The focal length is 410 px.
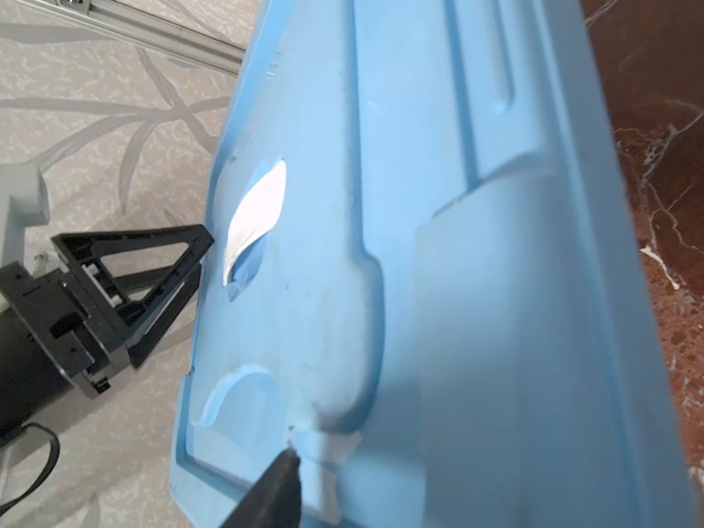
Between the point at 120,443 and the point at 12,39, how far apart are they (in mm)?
502

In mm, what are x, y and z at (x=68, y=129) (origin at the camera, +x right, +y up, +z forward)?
(-364, 169, 598)

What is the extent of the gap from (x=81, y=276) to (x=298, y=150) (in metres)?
0.165

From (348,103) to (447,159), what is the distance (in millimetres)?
54

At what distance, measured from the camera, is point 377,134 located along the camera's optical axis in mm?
103

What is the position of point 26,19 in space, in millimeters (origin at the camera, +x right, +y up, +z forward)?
(-408, 296, 581)

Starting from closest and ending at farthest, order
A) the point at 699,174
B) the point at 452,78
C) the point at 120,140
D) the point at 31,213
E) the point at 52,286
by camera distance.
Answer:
the point at 452,78 < the point at 699,174 < the point at 52,286 < the point at 31,213 < the point at 120,140

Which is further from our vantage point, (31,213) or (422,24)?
(31,213)

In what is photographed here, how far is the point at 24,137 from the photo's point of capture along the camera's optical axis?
58.1 centimetres

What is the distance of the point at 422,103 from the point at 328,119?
53 millimetres

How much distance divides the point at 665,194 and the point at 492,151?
0.192 m

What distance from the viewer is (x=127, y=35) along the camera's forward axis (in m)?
0.611

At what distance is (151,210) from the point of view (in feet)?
2.079

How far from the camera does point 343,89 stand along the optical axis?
121mm

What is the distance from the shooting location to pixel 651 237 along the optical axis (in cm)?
19.8

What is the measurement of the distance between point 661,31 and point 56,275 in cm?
36.0

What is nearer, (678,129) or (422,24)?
(422,24)

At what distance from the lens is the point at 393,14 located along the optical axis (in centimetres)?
9.8

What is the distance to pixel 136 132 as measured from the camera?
0.627 m

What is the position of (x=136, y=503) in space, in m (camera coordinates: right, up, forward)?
(-0.276, -0.293, 0.622)

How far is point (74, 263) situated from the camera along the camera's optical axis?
0.258 meters

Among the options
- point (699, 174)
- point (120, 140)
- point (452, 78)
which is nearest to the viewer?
point (452, 78)

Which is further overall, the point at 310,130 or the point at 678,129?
the point at 678,129
